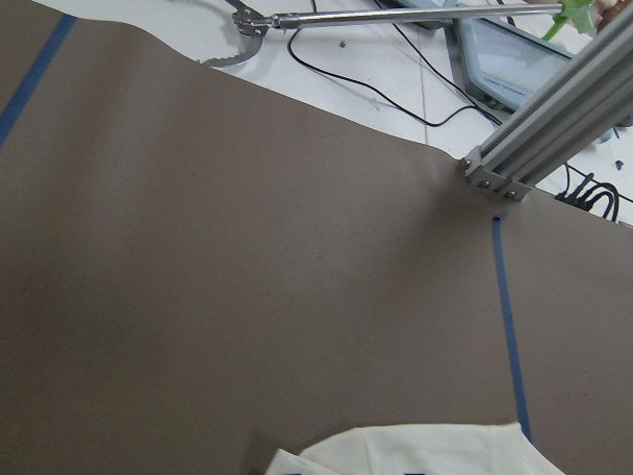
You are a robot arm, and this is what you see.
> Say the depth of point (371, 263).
The camera is 0.381 m from point (371, 263).
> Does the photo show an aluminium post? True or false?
true
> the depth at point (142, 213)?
About 0.317 m.
